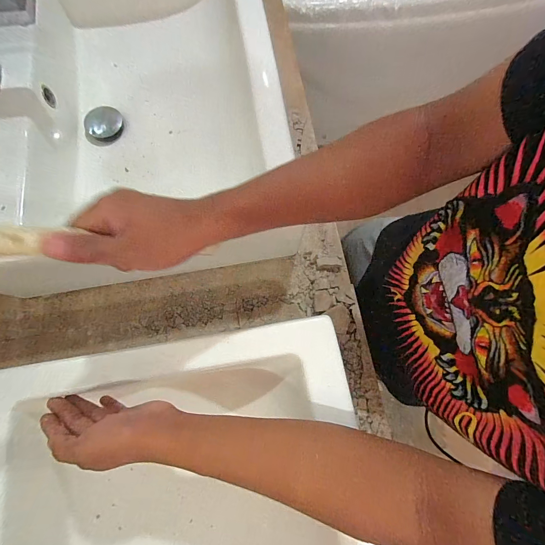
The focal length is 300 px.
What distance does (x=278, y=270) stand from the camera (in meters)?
0.523

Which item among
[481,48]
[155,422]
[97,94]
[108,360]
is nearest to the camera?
[155,422]

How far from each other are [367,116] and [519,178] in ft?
4.274

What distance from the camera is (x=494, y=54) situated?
1.135 m

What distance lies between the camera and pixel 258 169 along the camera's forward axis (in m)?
0.447

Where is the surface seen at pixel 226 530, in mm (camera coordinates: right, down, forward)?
(-56, 316, 372)

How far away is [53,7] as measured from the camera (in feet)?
1.879

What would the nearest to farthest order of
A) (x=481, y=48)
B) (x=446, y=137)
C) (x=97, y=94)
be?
(x=446, y=137)
(x=97, y=94)
(x=481, y=48)

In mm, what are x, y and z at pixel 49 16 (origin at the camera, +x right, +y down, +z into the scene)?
(-426, -488, 581)

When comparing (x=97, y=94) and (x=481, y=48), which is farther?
(x=481, y=48)

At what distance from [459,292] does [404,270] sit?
101mm

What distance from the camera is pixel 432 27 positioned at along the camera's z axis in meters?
1.028

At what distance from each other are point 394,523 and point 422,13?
133.5 cm

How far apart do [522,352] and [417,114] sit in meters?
0.198

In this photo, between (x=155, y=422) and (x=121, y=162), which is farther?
(x=121, y=162)

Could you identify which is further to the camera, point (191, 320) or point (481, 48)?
point (481, 48)

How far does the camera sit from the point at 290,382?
35.1cm

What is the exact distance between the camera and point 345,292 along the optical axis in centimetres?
51.5

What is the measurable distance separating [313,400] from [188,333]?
251 mm

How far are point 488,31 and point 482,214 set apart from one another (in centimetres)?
128.7

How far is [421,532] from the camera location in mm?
224

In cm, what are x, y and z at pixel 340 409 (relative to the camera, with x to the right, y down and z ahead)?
(7.1, 14.3, 31.6)

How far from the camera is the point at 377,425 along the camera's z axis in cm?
45.1
